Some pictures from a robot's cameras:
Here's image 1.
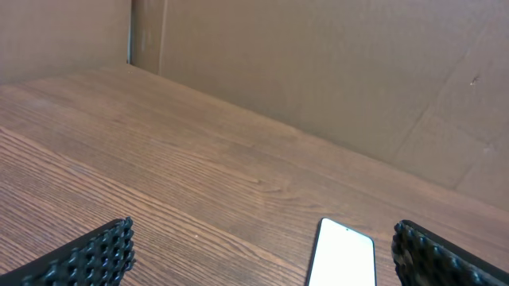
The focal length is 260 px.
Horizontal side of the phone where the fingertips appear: left
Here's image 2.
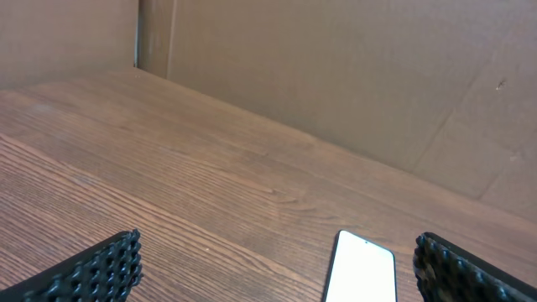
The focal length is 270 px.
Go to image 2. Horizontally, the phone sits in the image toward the right.
